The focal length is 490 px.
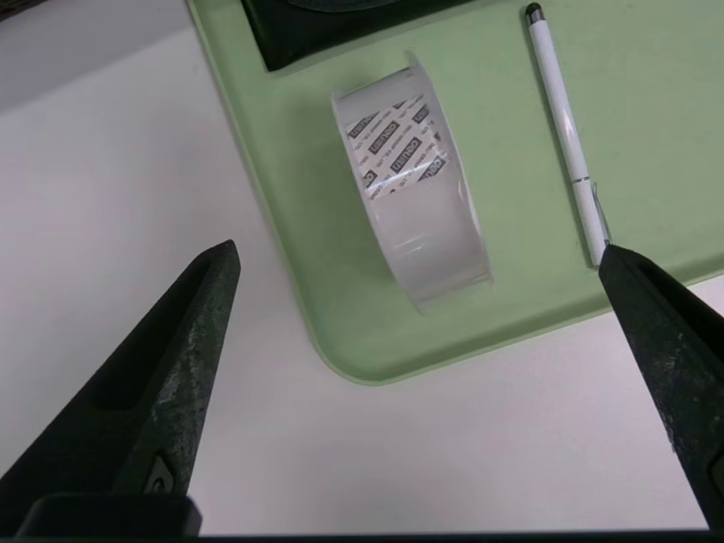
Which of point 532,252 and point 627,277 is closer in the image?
point 627,277

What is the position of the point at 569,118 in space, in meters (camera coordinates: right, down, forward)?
(0.105, -0.078, 0.242)

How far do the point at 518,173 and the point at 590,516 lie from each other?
19.0cm

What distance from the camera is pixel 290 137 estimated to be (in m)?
0.27

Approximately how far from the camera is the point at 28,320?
310mm

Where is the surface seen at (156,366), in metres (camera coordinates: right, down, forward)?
(-0.035, 0.016, 0.083)

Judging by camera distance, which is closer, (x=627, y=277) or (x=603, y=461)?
(x=627, y=277)

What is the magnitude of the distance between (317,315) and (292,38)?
14.7 centimetres

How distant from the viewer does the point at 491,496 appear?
0.27m

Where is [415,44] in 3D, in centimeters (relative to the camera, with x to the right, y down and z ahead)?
(2.9, -12.0, 25.7)

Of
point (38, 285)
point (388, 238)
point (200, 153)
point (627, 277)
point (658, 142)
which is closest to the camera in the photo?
point (627, 277)

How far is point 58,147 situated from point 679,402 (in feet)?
1.10

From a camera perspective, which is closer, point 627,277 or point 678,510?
point 627,277

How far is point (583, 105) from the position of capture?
24.4 cm

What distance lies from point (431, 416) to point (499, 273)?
0.09 m

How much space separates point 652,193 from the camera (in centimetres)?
24.1

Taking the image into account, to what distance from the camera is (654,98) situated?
0.24 m

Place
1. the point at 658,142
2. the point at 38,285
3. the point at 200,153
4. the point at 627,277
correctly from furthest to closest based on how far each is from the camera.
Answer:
1. the point at 38,285
2. the point at 200,153
3. the point at 658,142
4. the point at 627,277

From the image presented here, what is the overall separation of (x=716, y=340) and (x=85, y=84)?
0.33 m

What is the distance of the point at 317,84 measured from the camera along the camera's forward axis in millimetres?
267

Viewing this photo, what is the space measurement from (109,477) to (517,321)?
22.5 centimetres

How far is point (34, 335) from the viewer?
0.31 m

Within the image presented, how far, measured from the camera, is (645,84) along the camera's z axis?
0.783 ft
